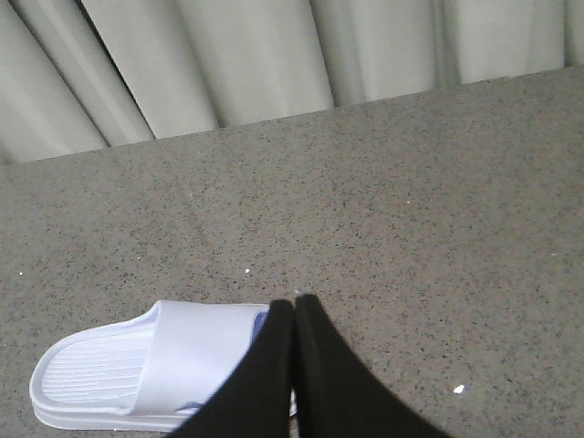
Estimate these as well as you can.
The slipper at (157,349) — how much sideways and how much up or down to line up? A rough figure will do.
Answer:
Correction is 4 in to the left and 5 in down.
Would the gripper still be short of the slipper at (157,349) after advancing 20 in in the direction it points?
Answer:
no
